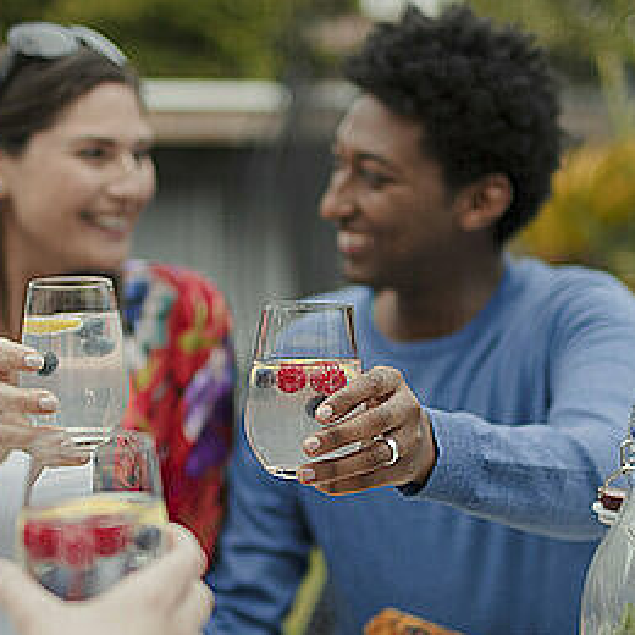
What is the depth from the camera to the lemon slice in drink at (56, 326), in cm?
129.2
